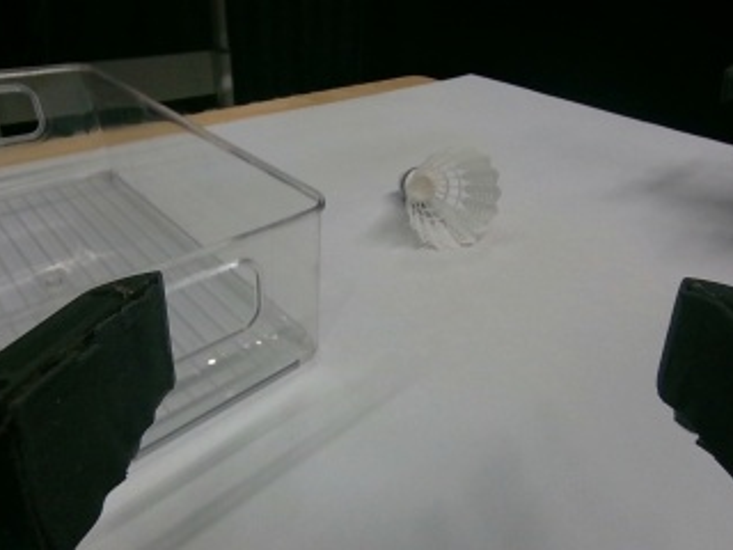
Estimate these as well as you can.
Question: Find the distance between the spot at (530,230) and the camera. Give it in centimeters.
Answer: I'd say 34.3 centimeters.

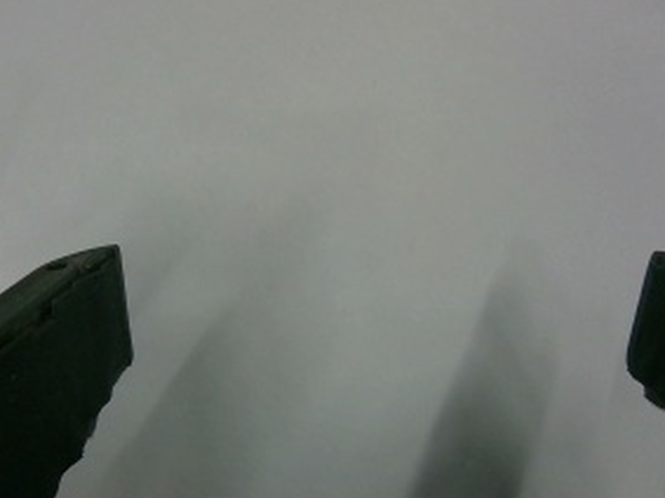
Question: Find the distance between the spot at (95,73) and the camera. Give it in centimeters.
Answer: I'd say 14.9 centimeters.

